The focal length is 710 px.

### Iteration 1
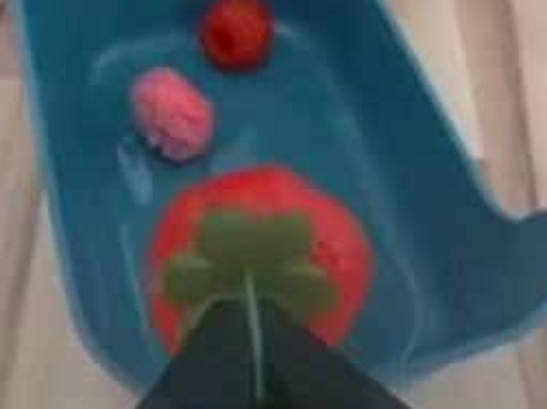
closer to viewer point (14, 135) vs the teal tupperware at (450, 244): the teal tupperware at (450, 244)
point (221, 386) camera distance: 0.075 metres

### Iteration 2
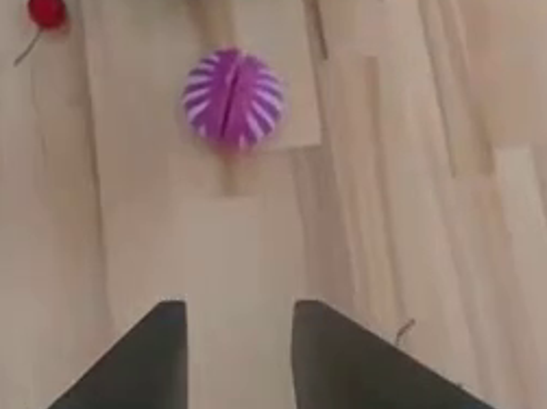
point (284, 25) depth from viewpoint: 0.441 metres
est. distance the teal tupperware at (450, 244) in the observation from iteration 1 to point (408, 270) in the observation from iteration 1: 0.016 metres
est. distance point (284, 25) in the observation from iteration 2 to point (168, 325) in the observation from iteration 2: 0.369 metres
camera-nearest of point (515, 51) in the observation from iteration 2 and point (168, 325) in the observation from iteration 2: point (168, 325) in the observation from iteration 2
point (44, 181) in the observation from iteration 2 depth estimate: 0.408 metres
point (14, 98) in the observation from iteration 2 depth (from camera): 0.418 metres
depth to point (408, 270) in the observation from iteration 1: 0.203 metres
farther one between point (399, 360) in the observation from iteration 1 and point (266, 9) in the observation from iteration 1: point (266, 9) in the observation from iteration 1
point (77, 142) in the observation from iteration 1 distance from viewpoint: 0.205 metres
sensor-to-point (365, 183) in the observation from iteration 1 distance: 0.218 metres
